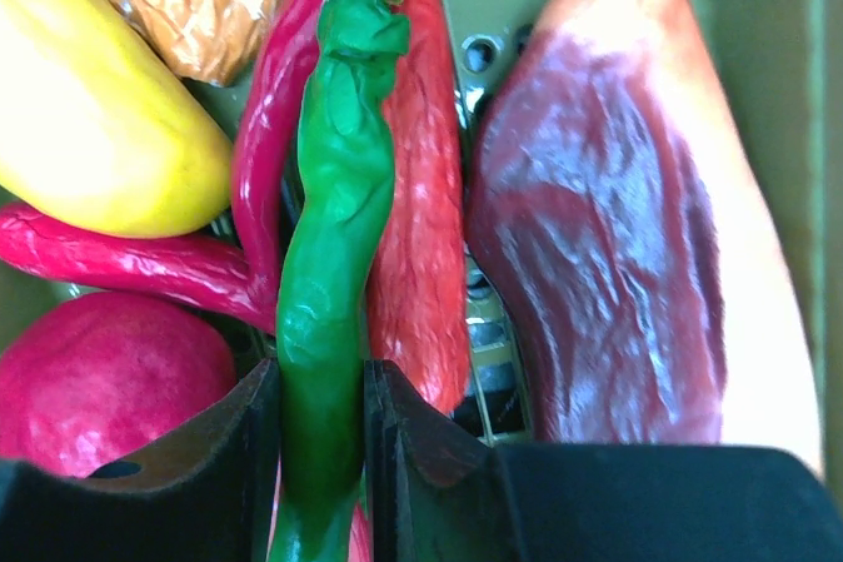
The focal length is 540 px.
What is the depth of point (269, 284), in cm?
17.1
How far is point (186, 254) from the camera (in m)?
0.17
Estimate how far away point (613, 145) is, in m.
0.15
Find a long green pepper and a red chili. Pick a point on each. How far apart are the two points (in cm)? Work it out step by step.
Long green pepper: pixel (344, 140), depth ≈ 12.1 cm
Red chili: pixel (186, 268), depth ≈ 17.4 cm
Gap in the image plane ≈ 5.7 cm
Depth gap = 17.4 − 12.1 = 5.3 cm
Straight-line distance = √(gap in the image plane² + depth gap²) = √(5.7² + 5.3²) = 7.8 cm
